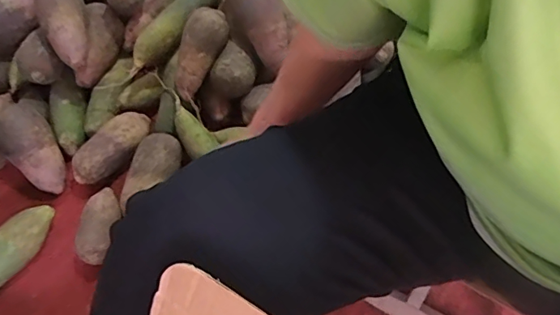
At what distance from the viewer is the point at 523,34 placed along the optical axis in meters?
0.217

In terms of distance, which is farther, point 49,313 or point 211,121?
point 211,121

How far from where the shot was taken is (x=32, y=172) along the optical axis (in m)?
0.762

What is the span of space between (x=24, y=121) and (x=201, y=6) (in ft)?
1.074

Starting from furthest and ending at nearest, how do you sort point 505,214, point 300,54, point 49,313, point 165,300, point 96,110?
point 96,110, point 49,313, point 300,54, point 505,214, point 165,300

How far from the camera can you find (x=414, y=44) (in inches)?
11.57

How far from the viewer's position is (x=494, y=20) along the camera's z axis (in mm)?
222

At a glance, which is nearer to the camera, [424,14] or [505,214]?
[424,14]

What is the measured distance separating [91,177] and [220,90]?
0.818ft

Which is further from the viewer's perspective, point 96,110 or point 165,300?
point 96,110

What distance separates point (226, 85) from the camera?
828 mm

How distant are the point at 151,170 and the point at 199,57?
0.645 ft

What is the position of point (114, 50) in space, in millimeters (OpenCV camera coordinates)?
(-294, -188, 891)

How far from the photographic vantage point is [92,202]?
725mm

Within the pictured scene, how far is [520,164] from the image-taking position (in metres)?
0.249

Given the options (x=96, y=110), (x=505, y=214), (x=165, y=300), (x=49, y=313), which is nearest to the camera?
(x=165, y=300)

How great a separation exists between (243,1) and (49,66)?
0.347 meters

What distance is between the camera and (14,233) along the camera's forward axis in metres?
0.679

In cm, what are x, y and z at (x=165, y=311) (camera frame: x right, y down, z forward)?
(-5.9, 7.9, 24.5)

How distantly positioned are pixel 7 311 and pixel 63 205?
17.7cm

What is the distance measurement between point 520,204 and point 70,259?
24.41 inches

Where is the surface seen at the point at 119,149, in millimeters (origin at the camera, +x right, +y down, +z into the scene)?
(-252, -11, 773)

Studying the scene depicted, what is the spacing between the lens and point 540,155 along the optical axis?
0.797 ft
